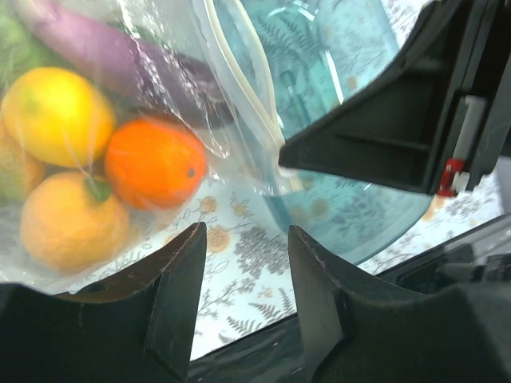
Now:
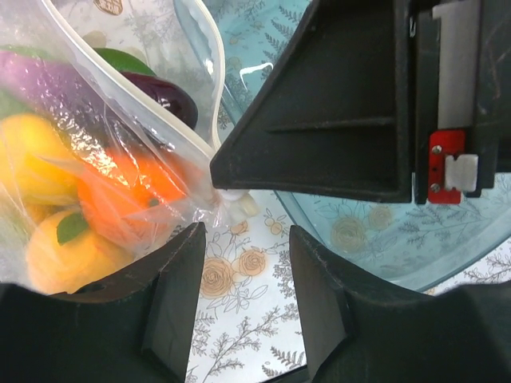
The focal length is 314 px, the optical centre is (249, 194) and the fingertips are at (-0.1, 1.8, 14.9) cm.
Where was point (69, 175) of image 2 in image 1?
[101, 139]
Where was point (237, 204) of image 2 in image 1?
[288, 182]
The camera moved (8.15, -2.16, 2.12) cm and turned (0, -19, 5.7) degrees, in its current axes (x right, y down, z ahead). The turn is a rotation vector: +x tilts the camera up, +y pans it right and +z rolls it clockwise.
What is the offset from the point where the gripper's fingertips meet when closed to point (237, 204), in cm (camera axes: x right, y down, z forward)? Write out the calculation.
Match in image 1: (288, 182)
Lens distortion: small
Without the rotation = (288, 182) rotated by (0, 19, -5.7) degrees = (401, 171)
Parallax in x = 401 − 237 = 164 px
Pixels from centre = 401 − 249 = 152 px
Depth = (focal length × move right − pixels from centre × move ahead) ÷ parallax = (314 × 8.15 − 152 × 2.12) ÷ 164 = (2559.1 − 322.24) ÷ 164 = 2236.86 ÷ 164 = 13.6 cm
Right of the camera = (x − centre x) × depth ÷ focal length = (237 − 249) × 13.6 ÷ 314 = -0.5 cm
Down from the camera = (y − centre y) × depth ÷ focal length = (204 − 194) × 13.6 ÷ 314 = 0.4 cm
From the fingertips = (right, down, depth) − fingertips = (-0.5, 0.4, 13.6) − (-0.1, 1.8, 14.9) = (-0.4, -1.4, -1.3) cm
Between the fingers? no
